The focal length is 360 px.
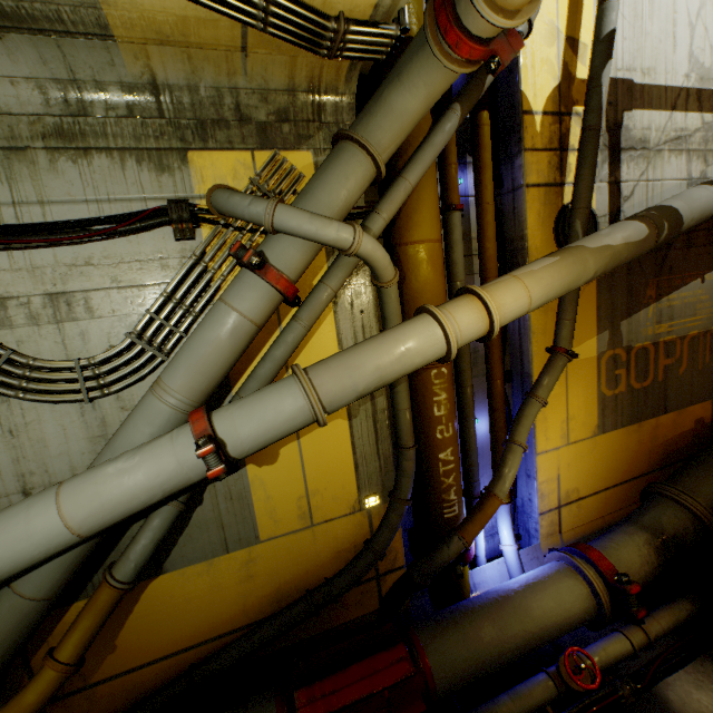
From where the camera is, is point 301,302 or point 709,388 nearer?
point 301,302

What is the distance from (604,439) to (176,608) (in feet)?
22.4

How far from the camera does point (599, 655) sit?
4.20m

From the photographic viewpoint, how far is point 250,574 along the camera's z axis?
4.40 metres

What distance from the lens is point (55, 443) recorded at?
3.58 metres

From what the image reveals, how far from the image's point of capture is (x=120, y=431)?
3.21 m

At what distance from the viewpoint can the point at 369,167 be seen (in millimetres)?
3549

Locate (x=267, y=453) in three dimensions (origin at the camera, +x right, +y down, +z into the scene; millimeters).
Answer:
(-1066, 1173, 4289)

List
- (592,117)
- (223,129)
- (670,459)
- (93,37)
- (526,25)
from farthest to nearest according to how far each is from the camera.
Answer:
(670,459) → (592,117) → (526,25) → (223,129) → (93,37)

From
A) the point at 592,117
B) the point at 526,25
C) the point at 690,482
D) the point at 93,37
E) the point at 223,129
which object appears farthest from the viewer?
the point at 690,482

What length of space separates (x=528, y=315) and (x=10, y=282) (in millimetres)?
6112

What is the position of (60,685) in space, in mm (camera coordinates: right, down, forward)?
(-2534, 2821, 3055)

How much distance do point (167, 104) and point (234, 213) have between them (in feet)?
4.51

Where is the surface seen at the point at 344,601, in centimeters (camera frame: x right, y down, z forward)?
(-16, 335, 488)

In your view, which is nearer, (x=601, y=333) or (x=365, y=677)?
(x=365, y=677)

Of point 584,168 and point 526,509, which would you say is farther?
point 526,509

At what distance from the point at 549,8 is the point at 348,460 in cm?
659

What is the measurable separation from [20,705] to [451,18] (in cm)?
633

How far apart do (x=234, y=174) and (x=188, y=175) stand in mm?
452

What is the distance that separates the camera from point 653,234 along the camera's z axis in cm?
420

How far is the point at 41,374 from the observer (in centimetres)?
341

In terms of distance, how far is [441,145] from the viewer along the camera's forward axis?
4102 mm

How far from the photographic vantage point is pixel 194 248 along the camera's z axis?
12.4 ft
